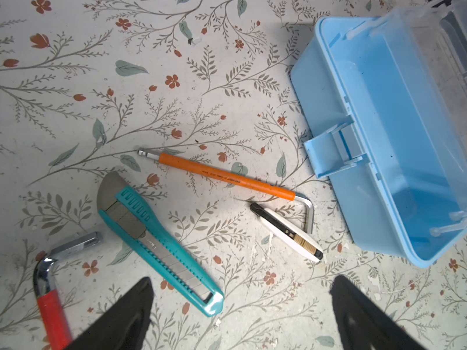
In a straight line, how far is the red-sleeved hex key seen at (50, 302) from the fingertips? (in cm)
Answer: It measures 16.9 centimeters.
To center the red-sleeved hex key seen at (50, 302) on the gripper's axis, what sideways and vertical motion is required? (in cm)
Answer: It's 15.1 centimeters left and 6.6 centimeters down.
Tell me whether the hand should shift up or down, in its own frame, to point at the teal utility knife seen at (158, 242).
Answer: You'd move down.
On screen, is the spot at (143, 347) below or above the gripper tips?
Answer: The spot at (143, 347) appears below the gripper tips in the frame.
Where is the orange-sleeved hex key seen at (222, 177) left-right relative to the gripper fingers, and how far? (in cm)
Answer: 2.0 centimeters left or so.
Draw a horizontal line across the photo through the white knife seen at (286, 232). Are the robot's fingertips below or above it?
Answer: The robot's fingertips appear below the white knife seen at (286, 232) in the photo.
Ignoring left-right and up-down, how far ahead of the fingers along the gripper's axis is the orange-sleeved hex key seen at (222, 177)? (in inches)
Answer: Around 5.1 inches forward.
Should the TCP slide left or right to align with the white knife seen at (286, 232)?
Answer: Right, judging by the image.
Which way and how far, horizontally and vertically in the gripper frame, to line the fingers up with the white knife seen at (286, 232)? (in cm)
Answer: Move the gripper 5.3 centimeters right and 6.9 centimeters down.
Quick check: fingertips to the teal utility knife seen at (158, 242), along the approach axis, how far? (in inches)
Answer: 3.4 inches from the fingertips.
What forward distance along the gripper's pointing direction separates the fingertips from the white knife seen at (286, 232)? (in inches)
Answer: 4.5 inches from the fingertips.
